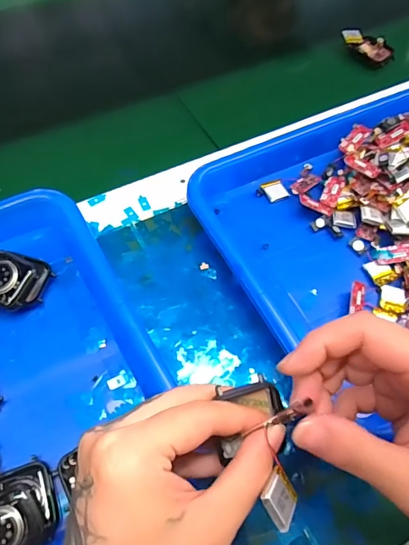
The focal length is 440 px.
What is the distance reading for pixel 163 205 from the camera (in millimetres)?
383

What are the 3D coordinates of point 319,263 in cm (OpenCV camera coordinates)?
(9.3, -0.8, 35.4)

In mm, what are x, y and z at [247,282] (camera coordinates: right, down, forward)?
(31, 7, 317)

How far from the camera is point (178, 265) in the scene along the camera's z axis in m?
0.355

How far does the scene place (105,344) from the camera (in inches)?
12.42

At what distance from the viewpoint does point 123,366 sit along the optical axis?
30.8cm

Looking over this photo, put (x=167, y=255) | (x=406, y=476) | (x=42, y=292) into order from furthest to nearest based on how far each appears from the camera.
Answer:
(x=167, y=255)
(x=42, y=292)
(x=406, y=476)

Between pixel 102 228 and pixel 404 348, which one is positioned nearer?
pixel 404 348

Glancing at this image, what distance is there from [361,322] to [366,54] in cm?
42.2

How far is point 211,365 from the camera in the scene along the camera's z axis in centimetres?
31.4

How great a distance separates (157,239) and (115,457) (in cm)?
22.3

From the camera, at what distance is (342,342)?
0.198m

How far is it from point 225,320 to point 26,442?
160mm

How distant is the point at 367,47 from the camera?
1.654 feet

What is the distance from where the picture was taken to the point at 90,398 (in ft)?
0.971

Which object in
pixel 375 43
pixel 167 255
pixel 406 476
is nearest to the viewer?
pixel 406 476

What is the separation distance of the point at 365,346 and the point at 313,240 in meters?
0.179

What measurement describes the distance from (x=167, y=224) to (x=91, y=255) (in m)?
0.078

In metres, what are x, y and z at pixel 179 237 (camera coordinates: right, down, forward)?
(-0.021, -0.030, 0.370)

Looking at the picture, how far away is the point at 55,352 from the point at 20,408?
4.3 centimetres

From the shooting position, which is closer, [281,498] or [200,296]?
[281,498]

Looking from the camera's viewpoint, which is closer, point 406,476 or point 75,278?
point 406,476

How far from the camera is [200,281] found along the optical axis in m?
0.350
